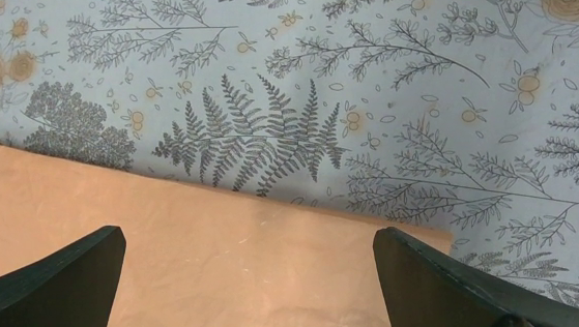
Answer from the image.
### Let me know whether the spot at pixel [347, 61] is farther from the camera than 33 inches. True or false?
False.

### Looking at this photo, what's the depth of the spot at pixel [476, 123], in inches? Leave out the unit.
12.6

### For this image, determine the depth of the spot at pixel [210, 178]. Measure in inches. Leave out the unit.
14.1

### What's the z-distance of the spot at pixel [34, 31] from the camera, in inches? Leave out the unit.
16.2

### Give me the range from the camera to the spot at pixel [157, 142]. Measure in inches. Leave out the unit.
14.6

### I want to know how far the spot at pixel [115, 215] is from the camera. Measure in inches. Leave out the unit.
14.1

### Please determine how far apart the spot at pixel [430, 275] and the spot at pixel [115, 215] are. Measure in inches. Leave out the unit.
12.1

### For this image, determine the depth of the spot at pixel [430, 275]. Measure in inches. Leave out the unit.
4.2

